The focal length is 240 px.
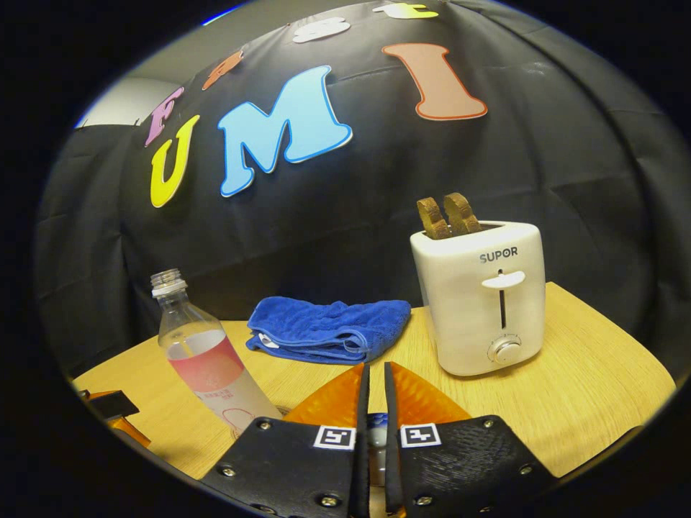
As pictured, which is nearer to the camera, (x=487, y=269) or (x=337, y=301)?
(x=487, y=269)

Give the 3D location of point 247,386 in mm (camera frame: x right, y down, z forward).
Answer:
(-79, 108, 140)

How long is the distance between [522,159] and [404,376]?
18.08 inches

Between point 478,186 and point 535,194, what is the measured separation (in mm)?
122

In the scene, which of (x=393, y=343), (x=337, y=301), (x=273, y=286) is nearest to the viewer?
(x=393, y=343)

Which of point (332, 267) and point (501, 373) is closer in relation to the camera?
point (501, 373)

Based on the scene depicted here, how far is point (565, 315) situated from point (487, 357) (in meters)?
0.173

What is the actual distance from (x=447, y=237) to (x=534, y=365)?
187 mm

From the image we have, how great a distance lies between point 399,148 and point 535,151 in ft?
0.903

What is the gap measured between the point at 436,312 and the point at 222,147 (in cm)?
60.4

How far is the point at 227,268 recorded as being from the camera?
0.512 metres

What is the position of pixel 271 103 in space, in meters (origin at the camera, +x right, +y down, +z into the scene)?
(-0.189, -0.410, 0.407)

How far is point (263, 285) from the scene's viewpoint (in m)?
0.494

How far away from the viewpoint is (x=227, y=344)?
0.143 meters

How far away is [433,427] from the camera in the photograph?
5.8cm

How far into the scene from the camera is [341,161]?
15.42 inches

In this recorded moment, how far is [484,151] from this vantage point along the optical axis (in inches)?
12.87

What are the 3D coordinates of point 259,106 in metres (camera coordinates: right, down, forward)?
(-0.224, -0.418, 0.417)

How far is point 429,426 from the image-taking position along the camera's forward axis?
5.9 cm

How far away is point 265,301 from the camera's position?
0.473 m

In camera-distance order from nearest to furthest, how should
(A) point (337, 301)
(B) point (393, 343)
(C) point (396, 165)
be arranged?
1. (B) point (393, 343)
2. (C) point (396, 165)
3. (A) point (337, 301)

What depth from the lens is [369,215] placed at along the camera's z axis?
40.3cm

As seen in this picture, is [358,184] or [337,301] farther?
[337,301]
